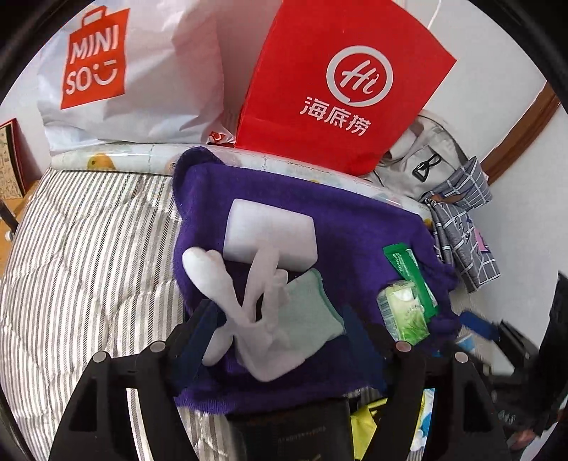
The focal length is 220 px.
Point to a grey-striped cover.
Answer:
[88, 248]

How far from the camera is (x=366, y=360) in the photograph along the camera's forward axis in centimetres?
7.7

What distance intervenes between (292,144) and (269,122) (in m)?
0.046

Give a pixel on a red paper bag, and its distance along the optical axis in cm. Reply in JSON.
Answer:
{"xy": [337, 81], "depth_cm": 19.1}

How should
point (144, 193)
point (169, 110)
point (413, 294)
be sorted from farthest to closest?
1. point (413, 294)
2. point (144, 193)
3. point (169, 110)

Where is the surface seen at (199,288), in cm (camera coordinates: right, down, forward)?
(-5.0, 2.6, 12.7)

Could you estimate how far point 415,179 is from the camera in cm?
32.8

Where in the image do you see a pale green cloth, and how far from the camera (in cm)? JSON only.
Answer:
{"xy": [312, 308], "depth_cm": 18.3}

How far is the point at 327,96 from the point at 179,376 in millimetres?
283

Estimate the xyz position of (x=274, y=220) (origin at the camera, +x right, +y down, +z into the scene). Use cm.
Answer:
(-0.5, -2.3, 19.1)

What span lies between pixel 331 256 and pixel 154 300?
0.182 meters

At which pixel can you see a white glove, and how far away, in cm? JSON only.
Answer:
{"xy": [243, 315], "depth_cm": 13.0}

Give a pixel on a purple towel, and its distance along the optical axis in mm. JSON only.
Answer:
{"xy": [349, 236], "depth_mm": 259}

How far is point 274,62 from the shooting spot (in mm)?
172

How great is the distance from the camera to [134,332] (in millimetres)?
136

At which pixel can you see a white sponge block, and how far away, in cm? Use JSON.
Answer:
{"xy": [271, 234], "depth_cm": 18.3}

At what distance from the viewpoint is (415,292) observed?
224 millimetres

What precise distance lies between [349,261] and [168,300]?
19.3 cm

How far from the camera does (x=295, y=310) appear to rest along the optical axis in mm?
176

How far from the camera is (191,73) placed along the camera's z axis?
0.144 m

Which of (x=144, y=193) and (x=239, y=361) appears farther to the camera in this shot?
(x=144, y=193)

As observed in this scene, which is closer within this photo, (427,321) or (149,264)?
(149,264)

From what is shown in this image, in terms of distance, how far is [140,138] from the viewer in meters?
0.173
